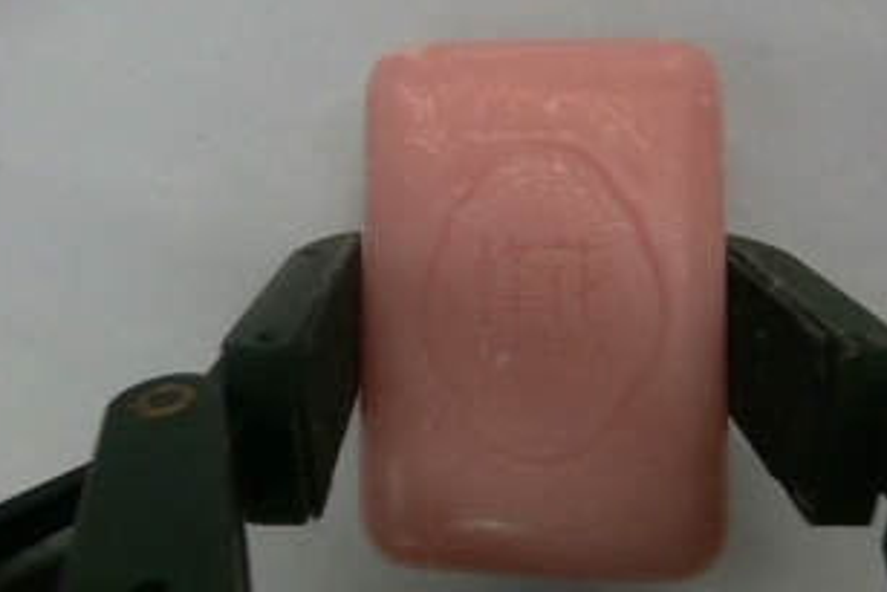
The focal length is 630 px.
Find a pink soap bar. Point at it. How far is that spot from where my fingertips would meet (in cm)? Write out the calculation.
Where the fingertips would meet: at (534, 281), depth ≈ 11.2 cm
Pink soap bar: at (547, 397), depth ≈ 7.6 cm
Ahead = object depth - fingertip depth = 7.6 - 11.2 = -3.6 cm
Right of the fingertips ≈ -0.1 cm
Down from the fingertips ≈ 1.2 cm
Straight-line distance = √(ahead² + right² + down²) = √((-3.6)² + (-0.1)² + 1.2²) = 3.8 cm
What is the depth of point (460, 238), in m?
0.078
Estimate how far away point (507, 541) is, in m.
0.077
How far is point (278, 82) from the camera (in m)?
0.118
